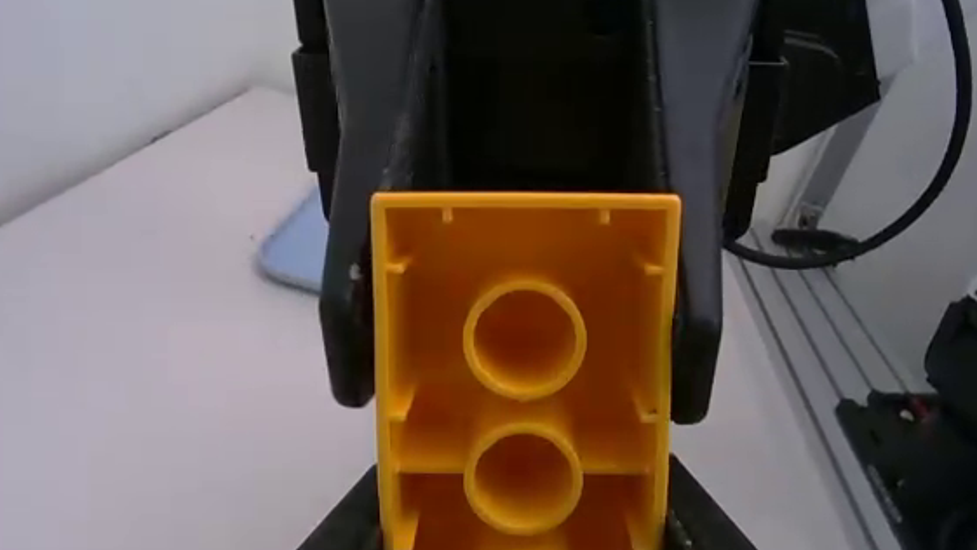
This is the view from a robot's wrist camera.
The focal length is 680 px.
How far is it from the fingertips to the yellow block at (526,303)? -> 3.3 centimetres.
